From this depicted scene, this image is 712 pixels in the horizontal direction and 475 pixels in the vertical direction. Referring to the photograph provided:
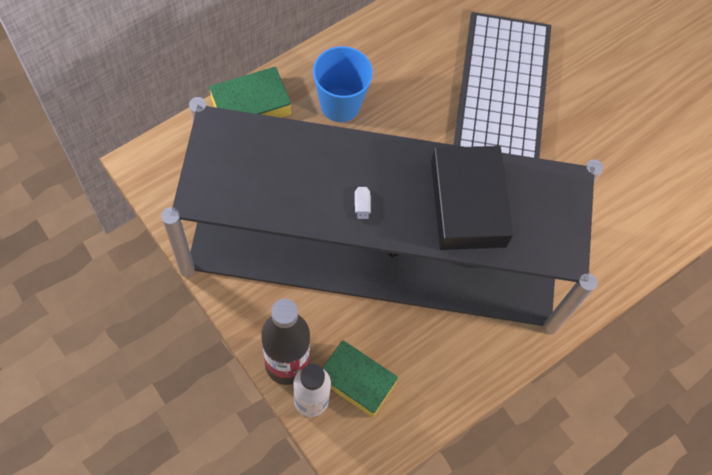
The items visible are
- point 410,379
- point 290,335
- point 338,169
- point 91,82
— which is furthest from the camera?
point 91,82

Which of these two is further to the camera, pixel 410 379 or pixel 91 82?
pixel 91 82

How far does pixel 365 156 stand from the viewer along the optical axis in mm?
1207

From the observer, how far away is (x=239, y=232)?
1.353 meters

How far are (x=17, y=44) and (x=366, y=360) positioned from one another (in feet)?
2.377

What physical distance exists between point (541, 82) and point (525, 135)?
0.102 metres

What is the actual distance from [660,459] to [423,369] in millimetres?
949

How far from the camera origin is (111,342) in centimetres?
204.4

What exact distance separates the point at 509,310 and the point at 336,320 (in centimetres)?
24.3

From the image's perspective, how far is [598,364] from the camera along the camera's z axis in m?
2.086

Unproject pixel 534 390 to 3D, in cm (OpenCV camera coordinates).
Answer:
(38.8, 33.1, 205.6)

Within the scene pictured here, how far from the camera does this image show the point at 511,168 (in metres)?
1.212

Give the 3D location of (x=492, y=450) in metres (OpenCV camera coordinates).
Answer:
(0.289, 0.449, 2.001)

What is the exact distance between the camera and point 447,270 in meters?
1.349

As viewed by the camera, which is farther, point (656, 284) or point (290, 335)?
point (656, 284)

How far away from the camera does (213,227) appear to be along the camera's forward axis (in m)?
1.354

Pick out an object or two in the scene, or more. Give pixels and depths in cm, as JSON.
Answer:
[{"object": "sponge", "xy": [254, 93], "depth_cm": 141.0}, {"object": "bottle", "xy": [285, 342], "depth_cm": 113.0}]

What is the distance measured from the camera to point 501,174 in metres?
1.162
